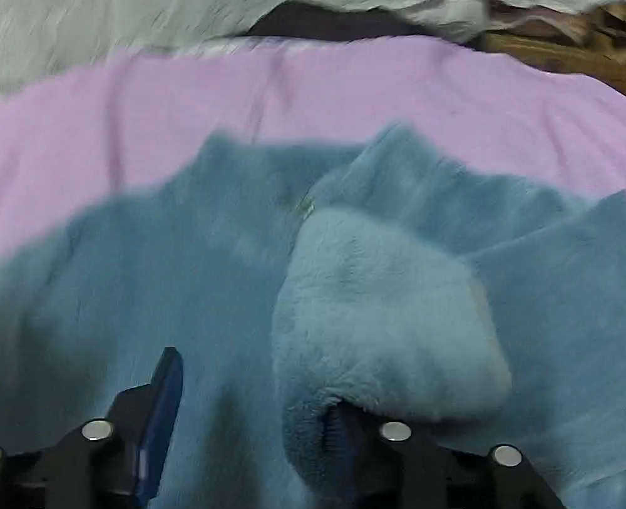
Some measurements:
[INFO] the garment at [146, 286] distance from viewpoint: 0.176 m.
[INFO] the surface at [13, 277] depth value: 0.175 m.
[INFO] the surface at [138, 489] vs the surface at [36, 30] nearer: The surface at [138, 489].
